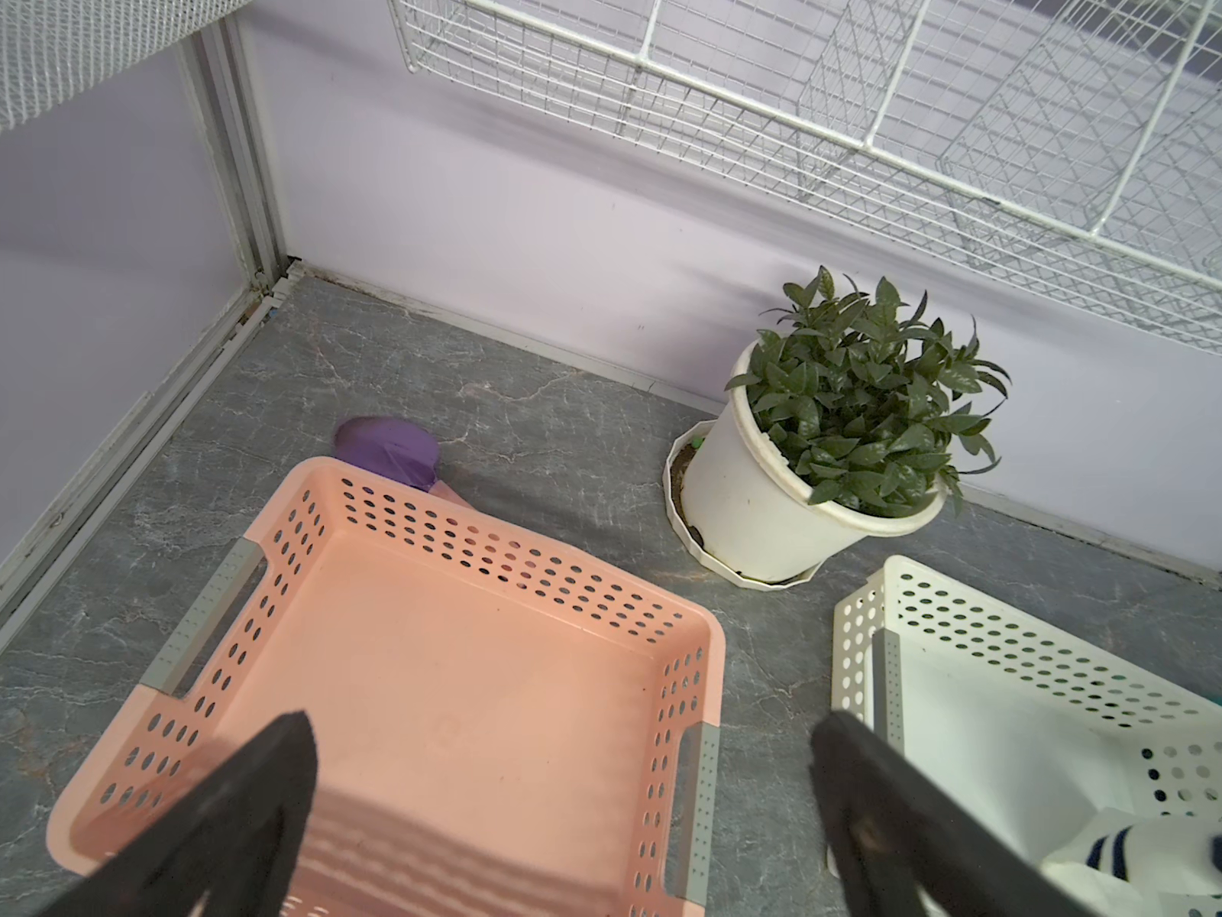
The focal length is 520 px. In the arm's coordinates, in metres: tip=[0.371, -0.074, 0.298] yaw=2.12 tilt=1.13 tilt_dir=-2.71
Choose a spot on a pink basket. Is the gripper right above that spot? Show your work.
Pink basket: at (494, 529)
Spot straight below the gripper: (442, 826)
Offset right in the image ≈ 0.012 m
Offset up in the image ≈ 0.151 m
Image right, in the arm's axes = (cos(yaw), sin(yaw)) = (cos(2.12), sin(2.12)) = (-0.522, 0.853)
Image up, in the arm's axes = (-sin(yaw), cos(yaw)) = (-0.853, -0.522)
Move = offset right × image right + offset up × image up = 0.012 × (-0.522, 0.853) + 0.151 × (-0.853, -0.522) = (-0.135, -0.069) m
Goal = tip + move = (0.371, -0.074) + (-0.135, -0.069) = (0.236, -0.143) m
Length of the move = √((-0.135)² + (-0.069)²) = 0.152 m
Lined up (within 0.02 m)? 0.152 ≥ 0.02, so no
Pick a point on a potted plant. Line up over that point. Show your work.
Potted plant: at (842, 411)
Spot straight below the gripper: (442, 826)
Offset right in the image ≈ 0.250 m
Offset up in the image ≈ 0.230 m
Image right, in the arm's axes = (cos(yaw), sin(yaw)) = (cos(2.12), sin(2.12)) = (-0.522, 0.853)
Image up, in the arm's axes = (-sin(yaw), cos(yaw)) = (-0.853, -0.522)
Move = offset right × image right + offset up × image up = 0.250 × (-0.522, 0.853) + 0.230 × (-0.853, -0.522) = (-0.327, 0.093) m
Goal = tip + move = (0.371, -0.074) + (-0.327, 0.093) = (0.044, 0.019) m
Length of the move = √((-0.327)² + 0.093²) = 0.340 m
Already lined up (within 0.02 m)? 0.340 ≥ 0.02, so no
